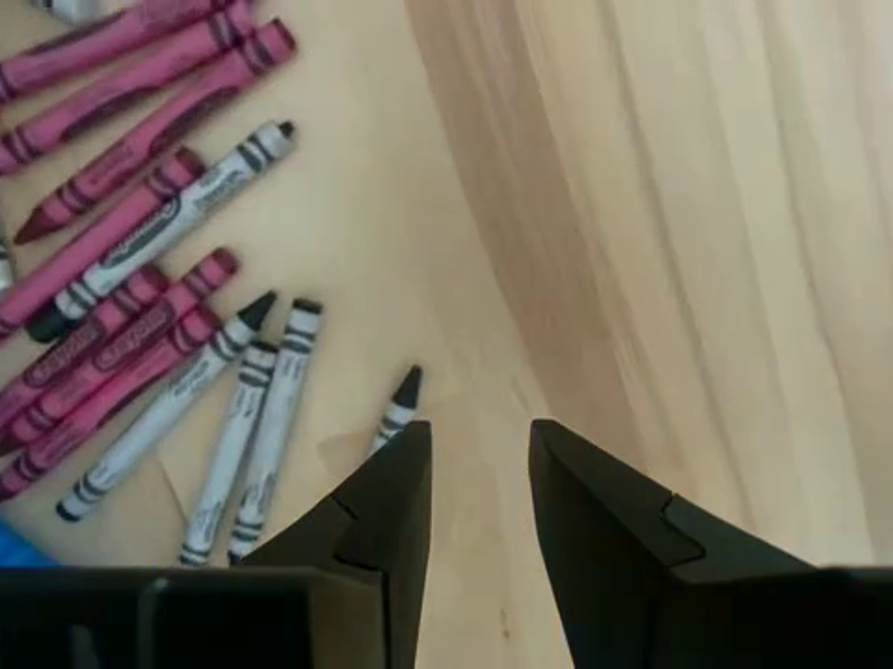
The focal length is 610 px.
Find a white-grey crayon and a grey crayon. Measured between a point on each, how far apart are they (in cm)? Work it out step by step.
White-grey crayon: at (244, 402), depth ≈ 17.1 cm
Grey crayon: at (233, 337), depth ≈ 16.6 cm
Offset in the image plane ≈ 1.9 cm
Depth offset = 17.1 - 16.6 = 0.5 cm
Total distance = sqrt(offset in the image plane^2 + depth offset^2) = sqrt(1.9^2 + 0.5^2) = 2.0 cm
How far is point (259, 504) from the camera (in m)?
0.178
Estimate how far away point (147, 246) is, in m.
0.160
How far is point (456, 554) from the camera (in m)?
0.189
